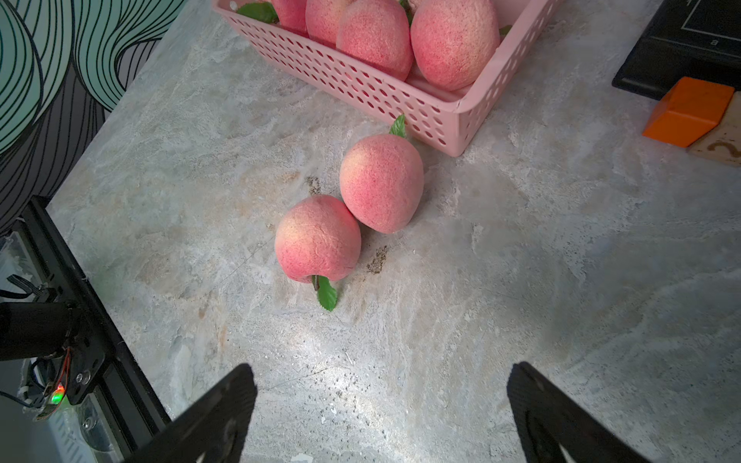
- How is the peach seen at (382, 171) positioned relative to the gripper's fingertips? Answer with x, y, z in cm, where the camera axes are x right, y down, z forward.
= (0.5, -9.2, 10.4)
